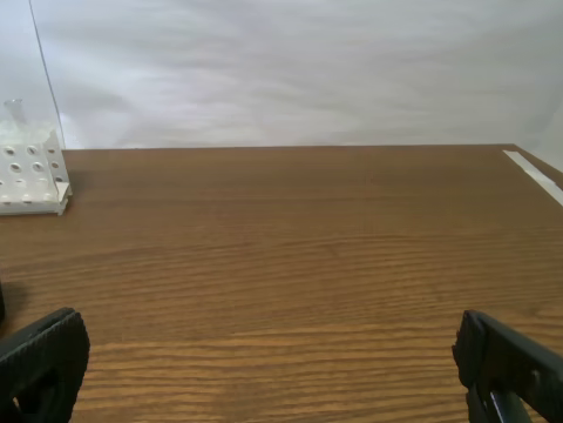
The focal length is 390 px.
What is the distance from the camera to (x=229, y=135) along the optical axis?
2.023ft

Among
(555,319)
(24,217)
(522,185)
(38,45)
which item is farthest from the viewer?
(522,185)

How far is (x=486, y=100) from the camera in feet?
2.14

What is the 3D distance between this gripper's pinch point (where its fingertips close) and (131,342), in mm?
239

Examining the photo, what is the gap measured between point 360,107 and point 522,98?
0.938 feet

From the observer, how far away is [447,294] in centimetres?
36.8

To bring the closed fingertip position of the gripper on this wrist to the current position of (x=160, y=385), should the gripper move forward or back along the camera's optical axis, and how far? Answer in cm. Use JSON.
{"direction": "forward", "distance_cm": 16.9}

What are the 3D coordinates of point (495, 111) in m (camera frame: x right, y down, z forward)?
(0.366, -0.172, 0.668)

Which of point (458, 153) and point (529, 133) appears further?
point (529, 133)

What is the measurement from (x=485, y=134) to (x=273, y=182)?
416 mm

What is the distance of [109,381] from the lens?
0.27m

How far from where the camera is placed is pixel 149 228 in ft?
1.40

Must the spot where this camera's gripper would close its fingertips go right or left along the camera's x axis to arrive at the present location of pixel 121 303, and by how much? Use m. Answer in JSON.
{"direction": "left", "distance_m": 0.138}

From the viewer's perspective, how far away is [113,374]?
27.2 centimetres

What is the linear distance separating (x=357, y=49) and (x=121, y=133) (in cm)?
37.8

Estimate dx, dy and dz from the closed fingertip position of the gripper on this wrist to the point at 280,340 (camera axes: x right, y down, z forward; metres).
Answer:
(0.002, 0.072, 0.210)

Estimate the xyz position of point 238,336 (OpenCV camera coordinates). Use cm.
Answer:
(-3.5, 10.1, 30.9)

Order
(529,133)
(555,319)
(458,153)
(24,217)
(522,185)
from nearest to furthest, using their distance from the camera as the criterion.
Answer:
(555,319), (24,217), (522,185), (458,153), (529,133)

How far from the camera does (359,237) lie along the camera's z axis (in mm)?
437

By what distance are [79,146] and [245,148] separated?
0.849 feet

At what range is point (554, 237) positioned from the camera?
18.10 inches

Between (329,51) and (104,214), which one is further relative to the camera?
(329,51)

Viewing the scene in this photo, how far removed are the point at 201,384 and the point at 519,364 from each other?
0.790 ft

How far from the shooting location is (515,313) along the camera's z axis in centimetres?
35.3

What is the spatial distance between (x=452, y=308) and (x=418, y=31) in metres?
0.42

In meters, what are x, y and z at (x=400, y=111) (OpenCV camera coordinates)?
(0.196, -0.165, 0.640)

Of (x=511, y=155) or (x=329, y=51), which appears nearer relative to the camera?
(x=329, y=51)
